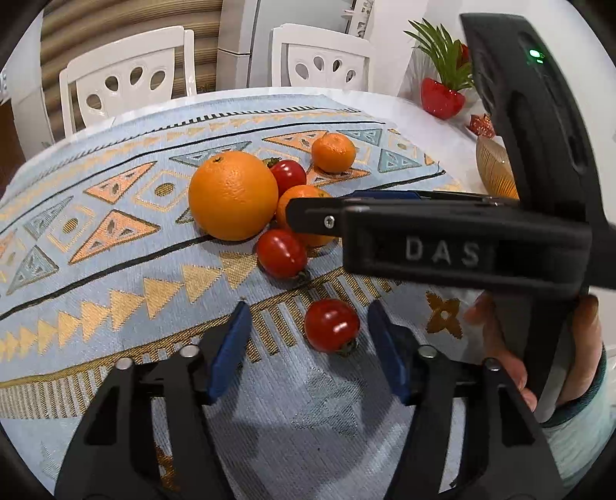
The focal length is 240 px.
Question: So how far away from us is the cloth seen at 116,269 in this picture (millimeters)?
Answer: 122 millimetres

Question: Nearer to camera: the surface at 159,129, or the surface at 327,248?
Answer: The surface at 327,248

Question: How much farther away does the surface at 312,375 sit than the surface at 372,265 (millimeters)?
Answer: 45 millimetres

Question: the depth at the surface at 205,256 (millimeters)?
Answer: 145 millimetres

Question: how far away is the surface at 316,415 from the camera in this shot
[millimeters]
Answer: 98 millimetres

